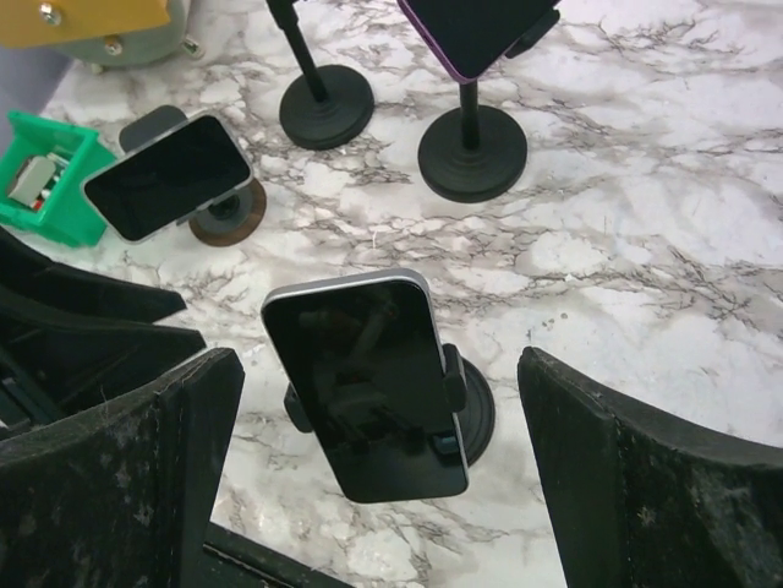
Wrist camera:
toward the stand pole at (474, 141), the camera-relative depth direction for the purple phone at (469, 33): farther
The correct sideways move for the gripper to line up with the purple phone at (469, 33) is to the right.
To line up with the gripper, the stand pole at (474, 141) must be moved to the left in this image.
